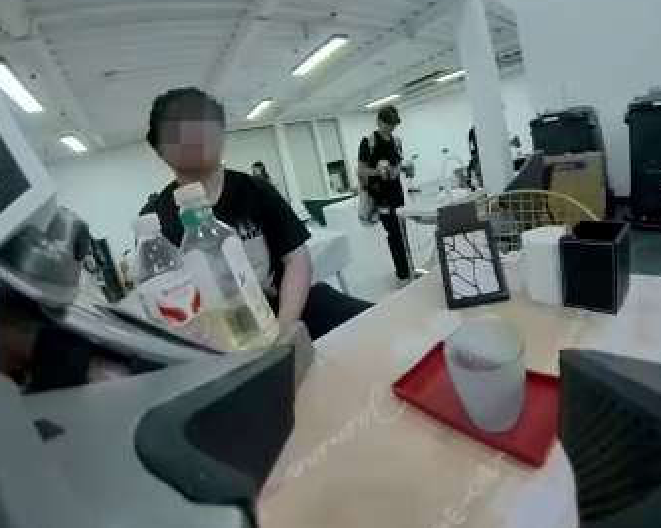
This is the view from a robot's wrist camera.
[request] Tell me how far into the scene the cup at (485, 374) sits, measured from the camera. I need it in millimeters.
[reply] It's roughly 229mm from the lens.
[request] Between the surface at (618, 121) and the surface at (430, 60), what's closest to the camera?
[reply] The nearer one is the surface at (618, 121).
[request] Compute the depth of the surface at (466, 258) in camera coordinates. I need it in millimeters.
[reply] Looks like 501mm.
[request] The surface at (493, 283) is how far from the camera? I need it in millimeters.
[reply] 467mm.
[request] More than 300mm between the camera and the surface at (444, 258)? (yes/no)
[reply] yes
[request] Along the viewing direction, how far away is the surface at (204, 52)? I need it in millimeters.
[reply] It's roughly 2775mm from the lens.
